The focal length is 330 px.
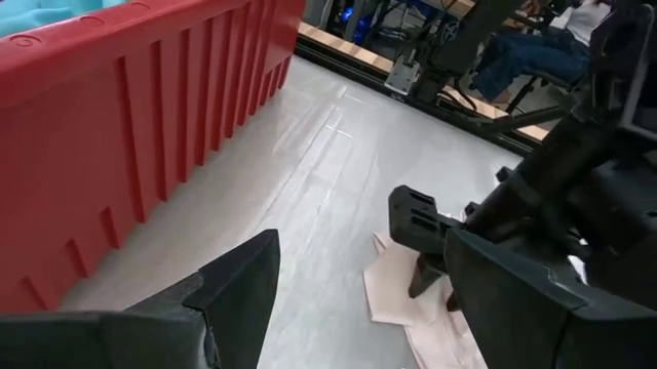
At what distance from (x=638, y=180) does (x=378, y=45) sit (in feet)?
8.868

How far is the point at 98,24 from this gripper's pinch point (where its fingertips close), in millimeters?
168

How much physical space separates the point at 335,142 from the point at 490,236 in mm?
303

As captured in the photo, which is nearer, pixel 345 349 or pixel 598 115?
pixel 598 115

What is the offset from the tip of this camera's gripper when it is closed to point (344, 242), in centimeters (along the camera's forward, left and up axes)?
(28.3, -0.5, -4.4)

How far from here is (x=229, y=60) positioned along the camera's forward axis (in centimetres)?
32.4

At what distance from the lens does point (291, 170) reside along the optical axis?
451mm

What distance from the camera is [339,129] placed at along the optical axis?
55.2 centimetres

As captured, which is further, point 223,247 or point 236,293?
point 223,247

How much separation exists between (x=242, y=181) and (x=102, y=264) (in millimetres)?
168

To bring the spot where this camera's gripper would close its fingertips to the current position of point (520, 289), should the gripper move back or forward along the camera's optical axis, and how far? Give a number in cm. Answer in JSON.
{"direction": "back", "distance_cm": 4.0}

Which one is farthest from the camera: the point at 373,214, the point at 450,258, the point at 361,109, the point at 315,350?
the point at 361,109

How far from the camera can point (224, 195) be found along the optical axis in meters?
0.386

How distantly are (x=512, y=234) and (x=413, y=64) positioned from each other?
0.597 metres

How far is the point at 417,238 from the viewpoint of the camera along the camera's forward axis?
0.264 metres

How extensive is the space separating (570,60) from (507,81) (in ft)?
1.104

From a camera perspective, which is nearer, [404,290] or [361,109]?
[404,290]

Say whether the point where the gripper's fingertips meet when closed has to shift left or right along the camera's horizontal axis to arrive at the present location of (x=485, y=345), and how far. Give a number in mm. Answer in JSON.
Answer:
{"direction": "right", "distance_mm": 29}

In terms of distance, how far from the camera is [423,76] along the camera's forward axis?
638mm

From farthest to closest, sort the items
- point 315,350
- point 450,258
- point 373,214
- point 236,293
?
point 373,214 → point 315,350 → point 450,258 → point 236,293

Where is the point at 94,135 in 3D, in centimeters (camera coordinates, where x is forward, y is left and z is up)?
(20.2, 14.5, 3.2)

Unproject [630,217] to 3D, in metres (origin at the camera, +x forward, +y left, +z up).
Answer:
(0.173, -0.158, -0.015)

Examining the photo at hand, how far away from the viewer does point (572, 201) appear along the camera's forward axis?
0.216 meters

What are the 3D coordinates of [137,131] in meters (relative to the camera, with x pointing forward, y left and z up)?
(0.238, 0.141, 0.041)

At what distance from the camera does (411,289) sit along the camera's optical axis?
13.93 inches

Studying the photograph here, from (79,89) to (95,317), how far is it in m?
0.187

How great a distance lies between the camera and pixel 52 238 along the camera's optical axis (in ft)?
0.685
